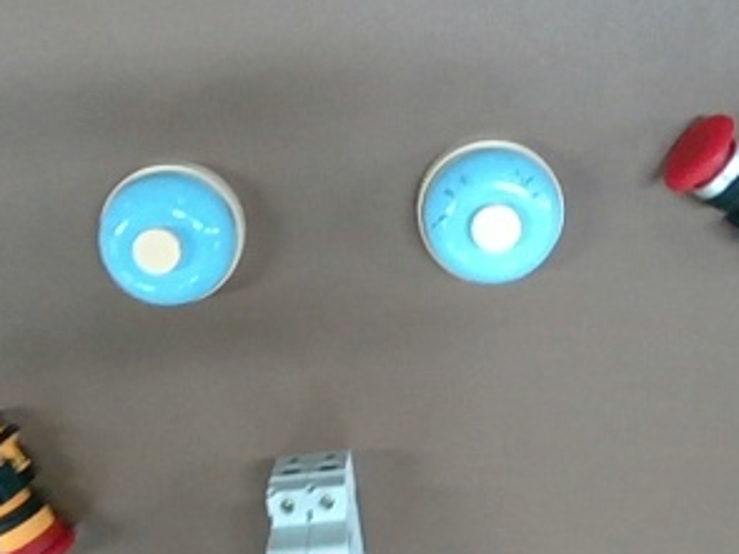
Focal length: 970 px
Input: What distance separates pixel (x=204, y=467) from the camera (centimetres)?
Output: roughly 47.3 cm
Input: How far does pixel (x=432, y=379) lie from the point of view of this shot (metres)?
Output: roughly 0.458 m
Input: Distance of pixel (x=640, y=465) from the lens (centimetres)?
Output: roughly 46.6 cm
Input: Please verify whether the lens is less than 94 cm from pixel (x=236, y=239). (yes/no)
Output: yes
